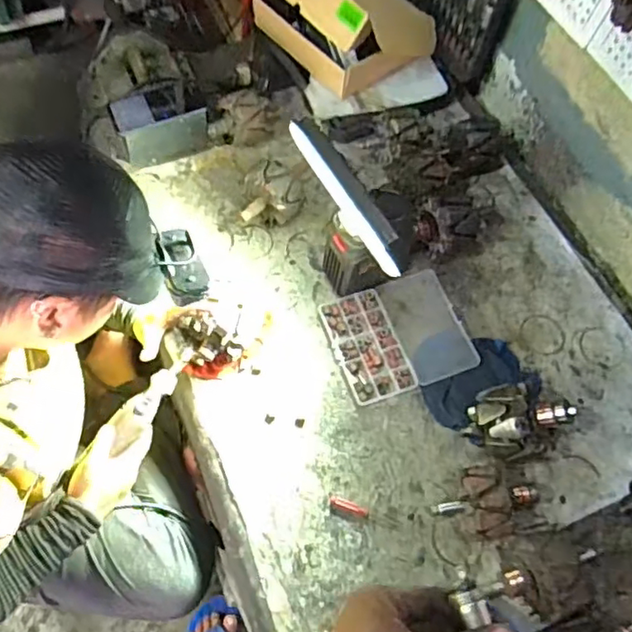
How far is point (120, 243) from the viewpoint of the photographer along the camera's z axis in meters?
0.55

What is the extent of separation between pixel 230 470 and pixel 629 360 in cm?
65.7

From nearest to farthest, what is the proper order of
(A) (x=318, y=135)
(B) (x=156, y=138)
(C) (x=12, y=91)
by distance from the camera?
(A) (x=318, y=135) < (B) (x=156, y=138) < (C) (x=12, y=91)

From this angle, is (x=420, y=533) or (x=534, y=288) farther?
(x=534, y=288)

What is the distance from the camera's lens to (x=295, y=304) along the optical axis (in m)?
0.98

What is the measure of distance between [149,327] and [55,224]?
1.199ft

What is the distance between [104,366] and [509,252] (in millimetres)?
728

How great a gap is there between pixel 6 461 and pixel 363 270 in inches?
21.50

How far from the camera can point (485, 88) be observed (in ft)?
4.03

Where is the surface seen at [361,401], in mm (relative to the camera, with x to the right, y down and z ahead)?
(65, 129, 914)

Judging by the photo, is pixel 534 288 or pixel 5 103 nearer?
pixel 534 288

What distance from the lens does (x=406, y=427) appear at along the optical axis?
914 millimetres

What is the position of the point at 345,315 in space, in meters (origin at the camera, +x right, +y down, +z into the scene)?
(0.045, -0.001, 0.970)

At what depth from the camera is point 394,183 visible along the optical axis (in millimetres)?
1052

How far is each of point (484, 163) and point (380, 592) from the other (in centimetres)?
90.0

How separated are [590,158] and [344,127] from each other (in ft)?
1.38

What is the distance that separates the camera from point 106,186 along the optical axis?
1.732 feet

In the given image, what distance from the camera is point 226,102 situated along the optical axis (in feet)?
3.47

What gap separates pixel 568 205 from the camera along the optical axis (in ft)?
3.75

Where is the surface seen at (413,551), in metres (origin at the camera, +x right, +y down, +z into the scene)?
(0.130, 0.321, 0.837)

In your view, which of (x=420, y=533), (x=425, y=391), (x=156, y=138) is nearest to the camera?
(x=420, y=533)

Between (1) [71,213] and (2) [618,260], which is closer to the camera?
(1) [71,213]

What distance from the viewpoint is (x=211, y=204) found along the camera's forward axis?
3.440 ft
